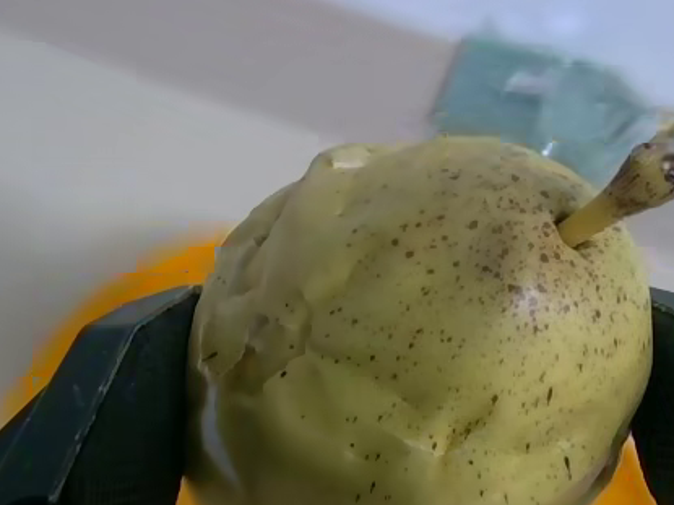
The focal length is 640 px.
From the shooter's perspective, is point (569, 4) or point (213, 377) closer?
point (213, 377)

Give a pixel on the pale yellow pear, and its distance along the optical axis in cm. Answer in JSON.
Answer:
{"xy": [416, 369], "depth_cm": 6.5}

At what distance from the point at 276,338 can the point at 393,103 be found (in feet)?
1.142

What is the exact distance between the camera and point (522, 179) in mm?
75

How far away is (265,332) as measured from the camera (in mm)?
72

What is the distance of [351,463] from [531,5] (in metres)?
0.472

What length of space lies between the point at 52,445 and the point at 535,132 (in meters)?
0.378

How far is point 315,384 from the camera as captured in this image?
0.068m

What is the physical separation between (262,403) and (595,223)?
0.041 m

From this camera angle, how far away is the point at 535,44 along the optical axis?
48.4 centimetres

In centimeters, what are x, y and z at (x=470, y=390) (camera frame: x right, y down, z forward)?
(1.3, 1.4, 6.4)

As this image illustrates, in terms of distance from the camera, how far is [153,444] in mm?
77

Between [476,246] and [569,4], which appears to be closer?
[476,246]

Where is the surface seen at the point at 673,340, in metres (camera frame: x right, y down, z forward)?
(0.042, 0.011, 0.079)

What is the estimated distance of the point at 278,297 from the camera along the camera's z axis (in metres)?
0.072

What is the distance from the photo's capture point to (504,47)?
478 millimetres

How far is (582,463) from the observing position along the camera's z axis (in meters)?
0.071

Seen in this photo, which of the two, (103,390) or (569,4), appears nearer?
(103,390)
